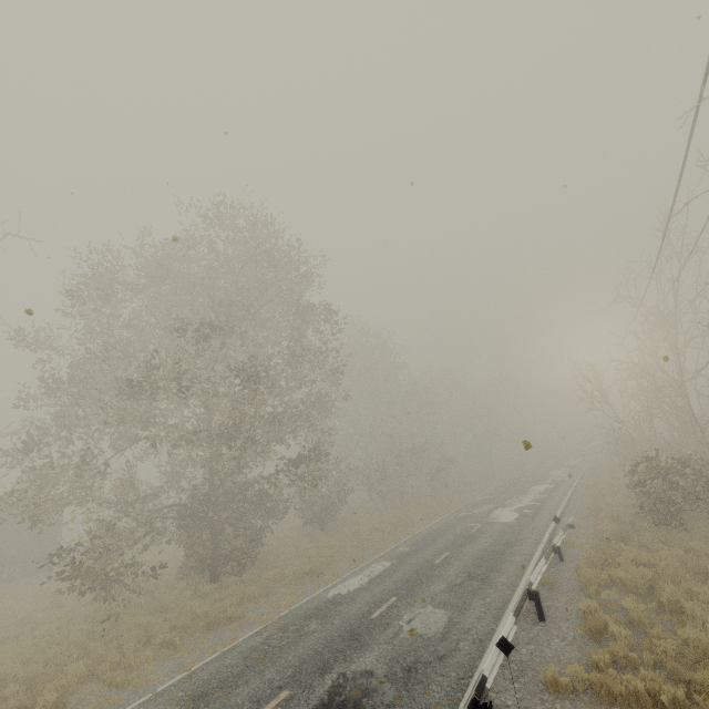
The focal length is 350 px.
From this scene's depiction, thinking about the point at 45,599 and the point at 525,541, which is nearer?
the point at 525,541

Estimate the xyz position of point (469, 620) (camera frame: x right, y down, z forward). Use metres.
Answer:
(3.15, 7.32, 9.74)

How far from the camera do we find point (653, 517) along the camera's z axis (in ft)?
49.2

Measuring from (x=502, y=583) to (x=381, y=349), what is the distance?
88.6ft

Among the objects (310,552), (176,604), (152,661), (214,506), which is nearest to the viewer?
(152,661)

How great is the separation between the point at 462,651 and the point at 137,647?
10513 millimetres

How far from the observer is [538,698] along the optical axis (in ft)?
22.5

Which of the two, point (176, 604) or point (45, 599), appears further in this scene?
point (45, 599)

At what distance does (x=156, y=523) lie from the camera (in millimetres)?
16797

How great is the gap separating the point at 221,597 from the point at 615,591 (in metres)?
14.8

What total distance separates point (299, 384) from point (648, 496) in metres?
17.4

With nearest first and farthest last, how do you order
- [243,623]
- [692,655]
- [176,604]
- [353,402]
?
[692,655], [243,623], [176,604], [353,402]

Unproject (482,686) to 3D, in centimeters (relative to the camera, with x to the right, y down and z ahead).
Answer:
(224, 581, 621)

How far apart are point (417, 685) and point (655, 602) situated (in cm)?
698

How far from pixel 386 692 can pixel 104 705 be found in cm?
730

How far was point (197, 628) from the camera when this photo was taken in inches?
499

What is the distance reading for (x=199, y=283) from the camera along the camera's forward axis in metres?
17.5

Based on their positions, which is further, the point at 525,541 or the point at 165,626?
the point at 525,541

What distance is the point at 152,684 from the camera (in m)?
9.48

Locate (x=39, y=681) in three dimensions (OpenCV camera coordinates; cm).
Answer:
(-899, 934, 1011)

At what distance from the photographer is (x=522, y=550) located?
14.9 m

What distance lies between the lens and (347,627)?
10305mm
